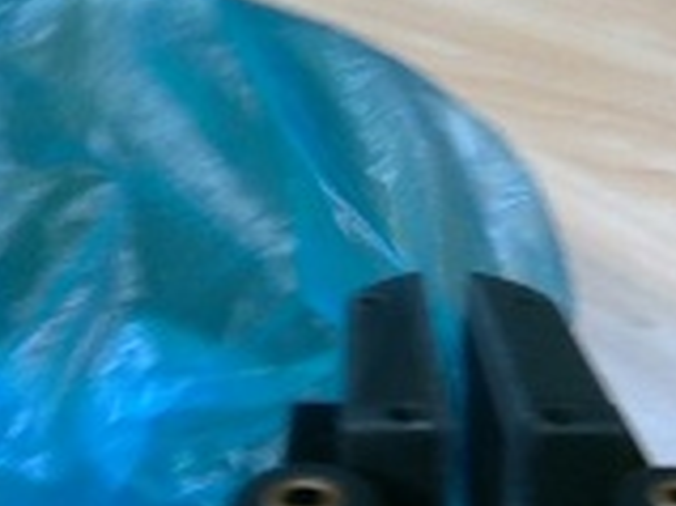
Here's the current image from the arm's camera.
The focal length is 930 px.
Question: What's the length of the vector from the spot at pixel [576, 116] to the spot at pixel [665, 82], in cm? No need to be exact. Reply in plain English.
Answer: Looks like 4 cm.

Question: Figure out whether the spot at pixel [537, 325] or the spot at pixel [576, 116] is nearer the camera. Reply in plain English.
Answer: The spot at pixel [537, 325].

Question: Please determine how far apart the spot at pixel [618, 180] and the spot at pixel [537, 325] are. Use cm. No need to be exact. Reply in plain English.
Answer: About 30 cm, straight-line.

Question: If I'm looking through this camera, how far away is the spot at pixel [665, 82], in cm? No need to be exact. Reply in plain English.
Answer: That's 40 cm.

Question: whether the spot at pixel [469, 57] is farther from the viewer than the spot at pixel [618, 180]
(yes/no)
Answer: yes

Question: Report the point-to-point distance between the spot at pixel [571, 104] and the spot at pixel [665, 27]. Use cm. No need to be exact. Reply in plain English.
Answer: About 6 cm apart.

